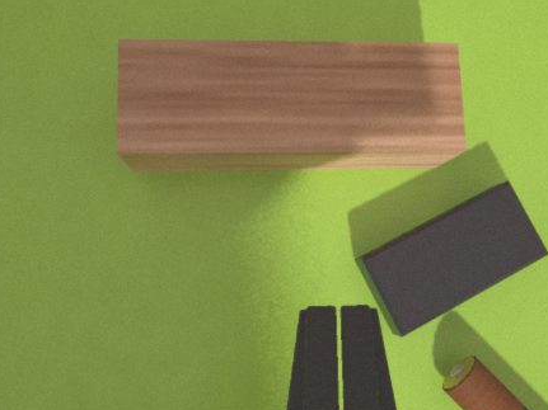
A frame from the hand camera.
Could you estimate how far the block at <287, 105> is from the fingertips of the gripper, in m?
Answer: 0.064 metres.
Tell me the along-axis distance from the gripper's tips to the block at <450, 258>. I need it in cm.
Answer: 4.2 centimetres.
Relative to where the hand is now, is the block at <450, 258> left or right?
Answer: Right.
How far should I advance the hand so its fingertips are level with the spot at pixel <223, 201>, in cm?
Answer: 5.8 centimetres.
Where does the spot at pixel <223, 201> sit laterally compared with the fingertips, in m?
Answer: 0.035 metres left.
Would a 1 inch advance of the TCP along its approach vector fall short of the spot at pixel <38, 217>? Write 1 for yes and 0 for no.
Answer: 1
